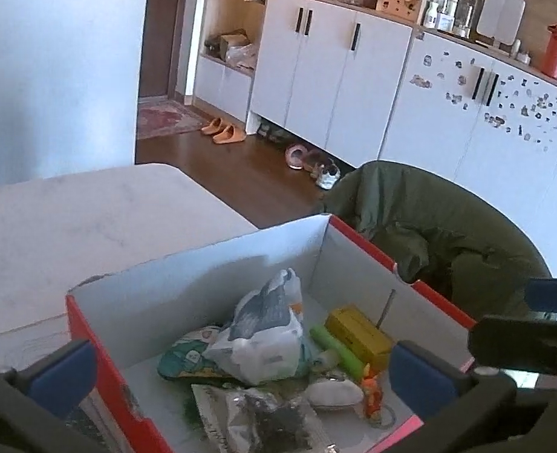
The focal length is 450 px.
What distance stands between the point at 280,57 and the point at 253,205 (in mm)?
932

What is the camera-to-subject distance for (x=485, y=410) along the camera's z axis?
0.253 feet

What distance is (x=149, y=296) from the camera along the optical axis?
1.164 feet

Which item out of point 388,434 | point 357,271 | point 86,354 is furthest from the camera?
point 357,271

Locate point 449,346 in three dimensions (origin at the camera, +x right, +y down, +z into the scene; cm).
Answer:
(15.7, 10.8, 38.1)

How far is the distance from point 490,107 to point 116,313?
5.889 feet

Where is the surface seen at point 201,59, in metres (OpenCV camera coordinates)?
(-0.534, -1.193, 3.035)

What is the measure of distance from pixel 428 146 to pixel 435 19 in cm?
59.5

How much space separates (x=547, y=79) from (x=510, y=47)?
40.3cm

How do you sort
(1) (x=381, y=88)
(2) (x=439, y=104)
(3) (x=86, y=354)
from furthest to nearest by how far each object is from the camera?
(1) (x=381, y=88) → (2) (x=439, y=104) → (3) (x=86, y=354)

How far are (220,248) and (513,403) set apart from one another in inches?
12.65

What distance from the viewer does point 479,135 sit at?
1.77 meters

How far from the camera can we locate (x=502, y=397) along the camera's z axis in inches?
3.24

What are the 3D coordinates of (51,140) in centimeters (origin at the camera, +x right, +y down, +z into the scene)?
(-69.8, -27.1, 125.6)

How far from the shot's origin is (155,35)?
115.22 inches

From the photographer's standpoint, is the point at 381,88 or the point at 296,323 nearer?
the point at 296,323

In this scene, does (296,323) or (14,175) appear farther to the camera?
(14,175)

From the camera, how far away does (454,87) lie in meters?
1.80

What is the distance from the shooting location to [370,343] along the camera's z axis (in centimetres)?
42.2

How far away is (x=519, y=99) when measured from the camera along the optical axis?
1598mm

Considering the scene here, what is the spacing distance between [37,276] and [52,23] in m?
0.96

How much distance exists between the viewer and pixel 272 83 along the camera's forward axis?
102.35 inches
